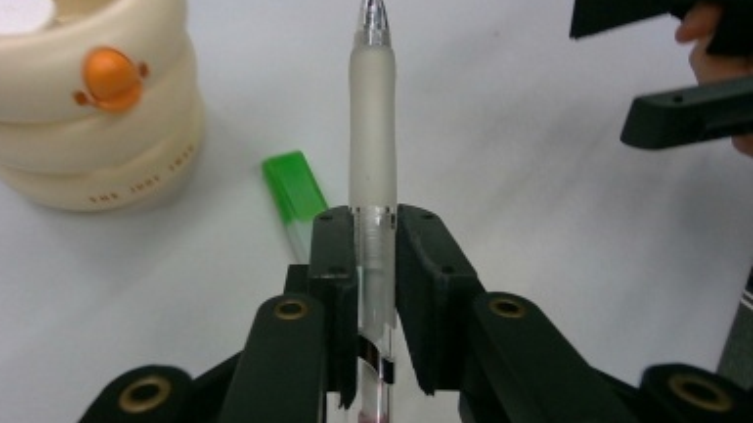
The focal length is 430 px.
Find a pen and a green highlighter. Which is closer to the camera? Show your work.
Pen: pixel (370, 57), depth ≈ 10.7 cm
Green highlighter: pixel (288, 175), depth ≈ 22.1 cm
Comparison: 10.7 < 22.1
Answer: pen
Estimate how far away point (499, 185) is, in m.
0.259
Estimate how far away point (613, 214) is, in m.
0.262
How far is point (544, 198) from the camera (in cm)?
25.9
